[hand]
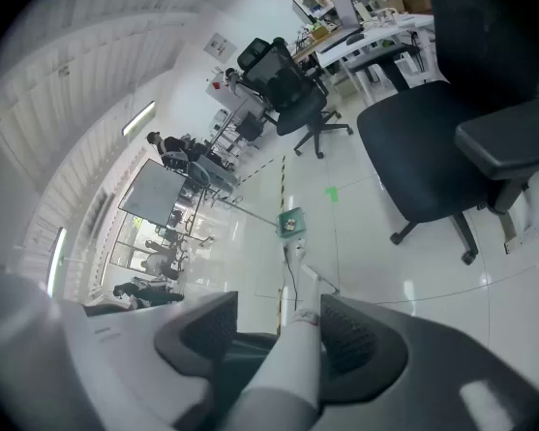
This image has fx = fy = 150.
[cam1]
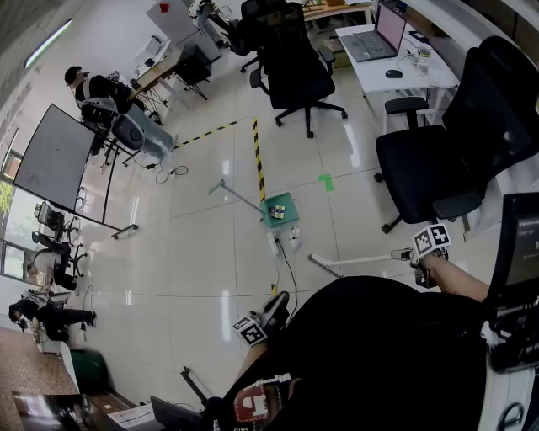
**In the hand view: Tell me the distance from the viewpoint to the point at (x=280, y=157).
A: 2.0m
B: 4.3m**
A

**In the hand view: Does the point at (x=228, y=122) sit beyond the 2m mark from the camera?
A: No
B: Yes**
B

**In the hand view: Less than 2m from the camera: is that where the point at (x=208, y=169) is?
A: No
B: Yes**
A

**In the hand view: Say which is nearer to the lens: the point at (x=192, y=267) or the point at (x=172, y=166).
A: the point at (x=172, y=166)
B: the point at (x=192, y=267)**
A

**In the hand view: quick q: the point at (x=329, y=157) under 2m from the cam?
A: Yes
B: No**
A

